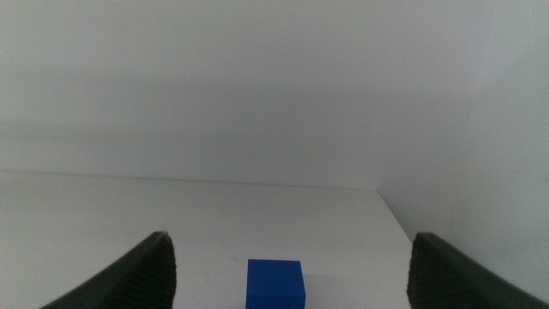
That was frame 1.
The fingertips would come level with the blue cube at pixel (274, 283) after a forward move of 17.8 centimetres.
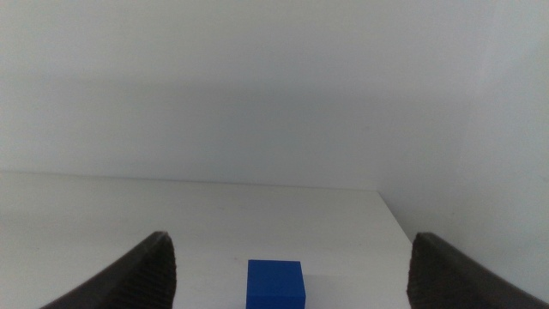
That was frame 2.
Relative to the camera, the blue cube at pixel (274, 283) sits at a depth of 34.0 centimetres.
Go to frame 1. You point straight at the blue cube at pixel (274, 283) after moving 0.7 centimetres left and 15.2 centimetres down.
